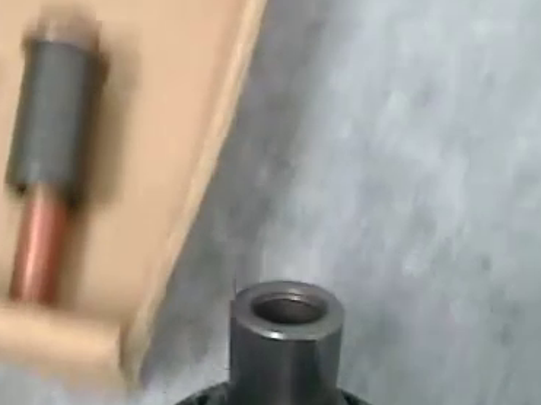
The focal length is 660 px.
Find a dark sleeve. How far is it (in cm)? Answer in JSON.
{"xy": [282, 380], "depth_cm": 10.2}
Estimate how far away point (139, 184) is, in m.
0.176
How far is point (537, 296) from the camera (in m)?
0.192
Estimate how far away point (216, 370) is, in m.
0.163
